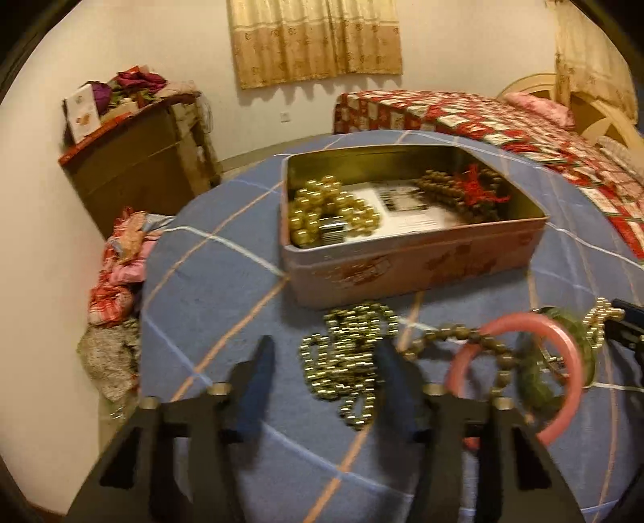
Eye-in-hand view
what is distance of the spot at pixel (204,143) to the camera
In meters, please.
approx. 1.468 m
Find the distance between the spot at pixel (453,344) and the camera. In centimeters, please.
approx. 12.7 cm
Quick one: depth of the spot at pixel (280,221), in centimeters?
approx. 21.8 cm
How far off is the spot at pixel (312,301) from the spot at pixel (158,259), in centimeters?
approx. 17.1 cm
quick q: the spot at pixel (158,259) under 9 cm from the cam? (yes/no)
no
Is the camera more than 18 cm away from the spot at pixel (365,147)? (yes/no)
yes
